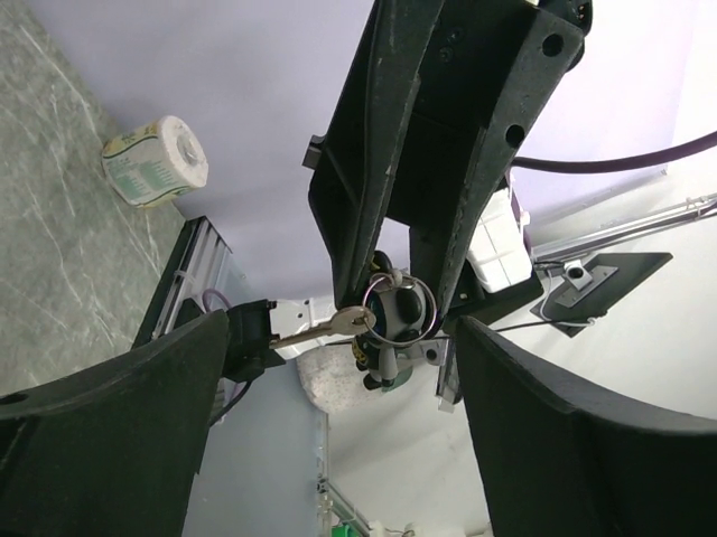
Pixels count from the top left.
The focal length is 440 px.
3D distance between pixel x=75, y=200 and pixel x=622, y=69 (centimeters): 80.0
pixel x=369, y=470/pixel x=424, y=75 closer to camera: pixel x=424, y=75
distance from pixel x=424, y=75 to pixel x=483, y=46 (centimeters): 2.4
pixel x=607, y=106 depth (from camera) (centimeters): 72.2
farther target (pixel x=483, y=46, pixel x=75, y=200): pixel x=75, y=200
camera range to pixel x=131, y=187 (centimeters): 56.1
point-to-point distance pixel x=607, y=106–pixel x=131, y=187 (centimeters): 74.4
